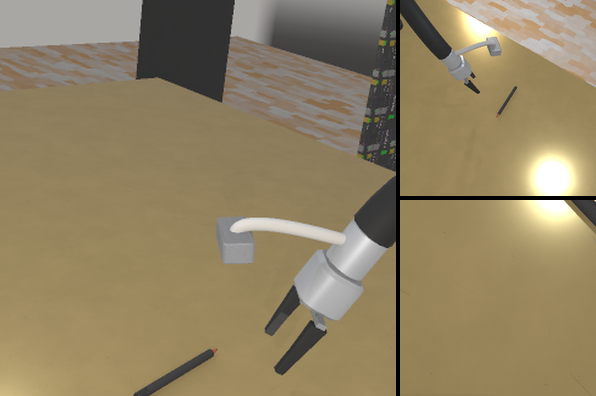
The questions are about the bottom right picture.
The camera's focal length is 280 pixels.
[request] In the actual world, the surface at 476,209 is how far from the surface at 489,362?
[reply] The distance of the surface at 476,209 from the surface at 489,362 is about 0.111 meters.
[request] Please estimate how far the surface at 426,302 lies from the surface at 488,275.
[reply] The surface at 488,275 lies at a distance from the surface at 426,302 of about 0.049 meters.
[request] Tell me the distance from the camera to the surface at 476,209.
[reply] In camera coordinates, the surface at 476,209 has a depth of 0.199 meters.
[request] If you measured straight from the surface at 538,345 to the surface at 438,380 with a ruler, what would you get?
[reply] The surface at 438,380 lies at a distance from the surface at 538,345 of about 0.079 meters.
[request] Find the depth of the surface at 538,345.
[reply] In this image, the depth of the surface at 538,345 is roughly 0.204 meters.
